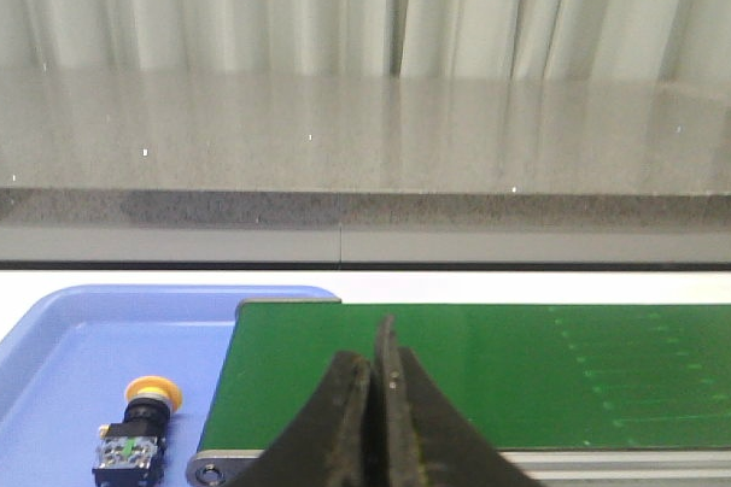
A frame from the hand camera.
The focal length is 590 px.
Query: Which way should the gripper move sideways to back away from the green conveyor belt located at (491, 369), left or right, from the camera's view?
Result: Left
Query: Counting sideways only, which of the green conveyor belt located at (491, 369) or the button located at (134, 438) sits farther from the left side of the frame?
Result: The green conveyor belt
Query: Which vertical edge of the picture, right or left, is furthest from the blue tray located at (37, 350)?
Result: Right
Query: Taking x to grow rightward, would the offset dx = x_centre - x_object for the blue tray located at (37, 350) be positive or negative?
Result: Positive
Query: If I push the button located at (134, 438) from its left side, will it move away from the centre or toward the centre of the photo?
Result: Toward the centre
